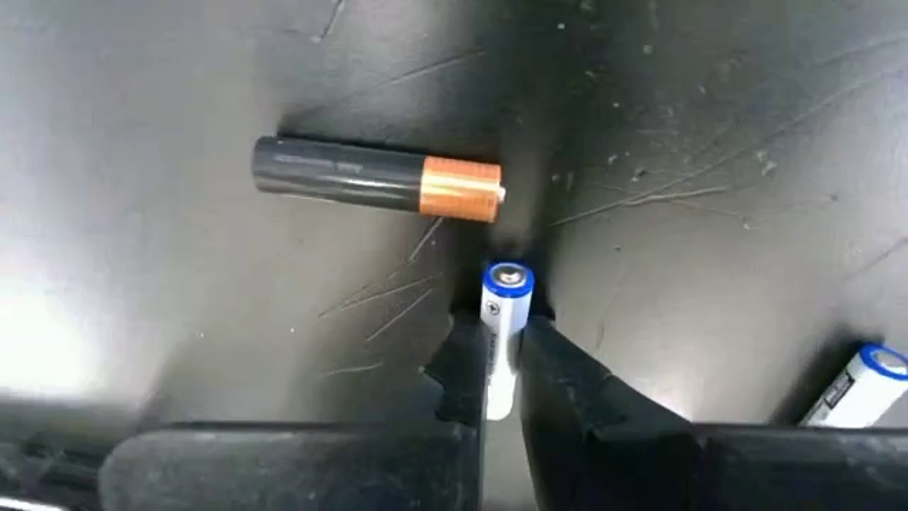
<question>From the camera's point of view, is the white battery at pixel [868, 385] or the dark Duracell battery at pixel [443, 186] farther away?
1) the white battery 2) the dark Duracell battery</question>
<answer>1</answer>
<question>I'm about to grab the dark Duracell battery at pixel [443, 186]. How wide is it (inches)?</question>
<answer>0.4in.</answer>
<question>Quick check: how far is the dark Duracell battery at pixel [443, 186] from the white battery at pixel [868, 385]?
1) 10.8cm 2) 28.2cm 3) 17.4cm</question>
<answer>1</answer>
